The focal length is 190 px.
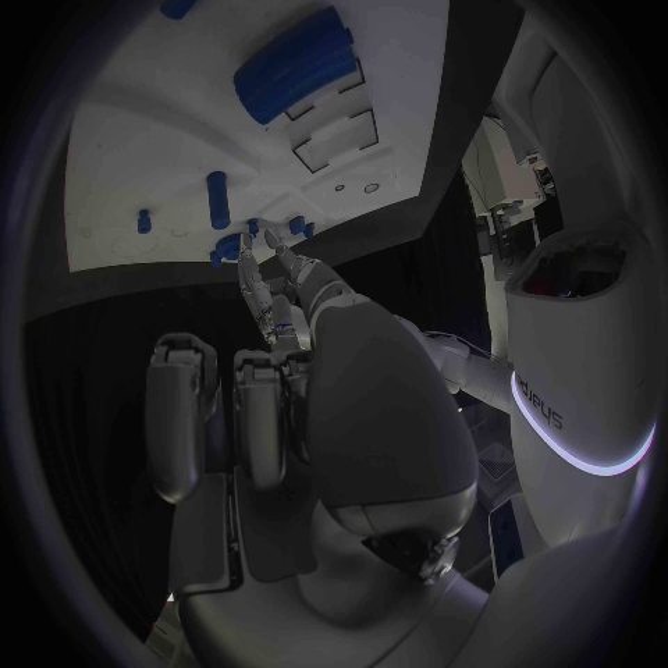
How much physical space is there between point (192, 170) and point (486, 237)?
110.98 inches

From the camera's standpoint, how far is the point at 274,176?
15.9 centimetres

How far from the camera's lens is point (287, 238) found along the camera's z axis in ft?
1.103

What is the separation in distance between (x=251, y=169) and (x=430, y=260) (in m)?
1.431

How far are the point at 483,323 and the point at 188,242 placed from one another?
1618mm

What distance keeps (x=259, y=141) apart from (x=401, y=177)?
192 mm

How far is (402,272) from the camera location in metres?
1.271

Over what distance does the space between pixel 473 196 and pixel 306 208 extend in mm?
1608

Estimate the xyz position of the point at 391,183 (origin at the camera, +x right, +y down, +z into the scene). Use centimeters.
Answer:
(8.7, -17.0, 22.5)

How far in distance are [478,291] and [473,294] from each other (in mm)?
41

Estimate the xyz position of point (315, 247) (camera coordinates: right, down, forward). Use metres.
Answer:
(-0.038, -0.171, 0.447)

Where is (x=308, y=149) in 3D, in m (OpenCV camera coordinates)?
(-0.017, -0.115, 0.120)

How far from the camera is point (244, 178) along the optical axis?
0.132 metres

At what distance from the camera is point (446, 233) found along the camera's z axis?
1.170 metres

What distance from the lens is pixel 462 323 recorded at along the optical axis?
1175 mm

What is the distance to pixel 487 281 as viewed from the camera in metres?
1.916

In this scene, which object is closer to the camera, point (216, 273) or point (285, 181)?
point (285, 181)

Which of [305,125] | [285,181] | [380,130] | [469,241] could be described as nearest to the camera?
[305,125]

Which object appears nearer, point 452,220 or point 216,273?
point 216,273

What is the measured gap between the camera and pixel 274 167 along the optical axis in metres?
0.147

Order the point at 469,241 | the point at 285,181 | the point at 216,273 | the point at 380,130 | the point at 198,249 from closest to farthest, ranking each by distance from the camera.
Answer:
the point at 380,130 → the point at 285,181 → the point at 198,249 → the point at 216,273 → the point at 469,241

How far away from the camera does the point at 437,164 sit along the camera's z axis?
19.1 centimetres

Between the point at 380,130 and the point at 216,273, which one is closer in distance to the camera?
the point at 380,130
